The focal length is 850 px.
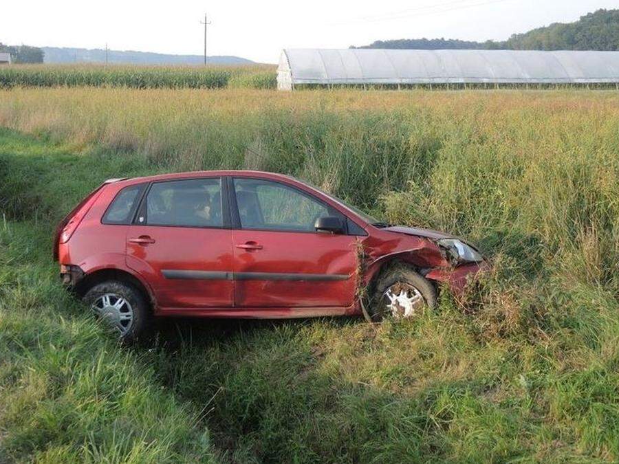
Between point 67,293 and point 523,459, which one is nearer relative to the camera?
point 523,459

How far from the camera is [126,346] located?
7.63 metres

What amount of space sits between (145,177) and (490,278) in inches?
131

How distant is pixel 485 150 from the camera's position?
36.5 feet

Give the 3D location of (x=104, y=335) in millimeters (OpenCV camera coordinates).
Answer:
(-1667, 846, 6926)

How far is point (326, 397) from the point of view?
6940 millimetres

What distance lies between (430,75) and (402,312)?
3419cm

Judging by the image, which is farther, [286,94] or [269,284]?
[286,94]

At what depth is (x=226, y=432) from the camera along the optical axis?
680 cm

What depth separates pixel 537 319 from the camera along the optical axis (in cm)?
718

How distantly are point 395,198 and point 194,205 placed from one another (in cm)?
348

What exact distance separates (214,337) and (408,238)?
216 centimetres

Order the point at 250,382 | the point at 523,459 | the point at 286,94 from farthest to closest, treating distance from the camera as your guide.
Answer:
1. the point at 286,94
2. the point at 250,382
3. the point at 523,459

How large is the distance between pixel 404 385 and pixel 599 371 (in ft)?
4.92

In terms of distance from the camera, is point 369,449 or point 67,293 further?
point 67,293

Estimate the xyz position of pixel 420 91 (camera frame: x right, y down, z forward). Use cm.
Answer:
(385, -488, 2930)

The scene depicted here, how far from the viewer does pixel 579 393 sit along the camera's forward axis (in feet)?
19.9

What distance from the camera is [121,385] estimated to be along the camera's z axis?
5.43m

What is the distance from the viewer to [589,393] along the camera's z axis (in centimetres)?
604

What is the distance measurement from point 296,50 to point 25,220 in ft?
98.7

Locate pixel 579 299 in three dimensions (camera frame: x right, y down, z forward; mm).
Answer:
(2334, 583, 7302)

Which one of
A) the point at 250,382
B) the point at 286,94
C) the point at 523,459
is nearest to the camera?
the point at 523,459

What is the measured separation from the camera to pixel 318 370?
728cm
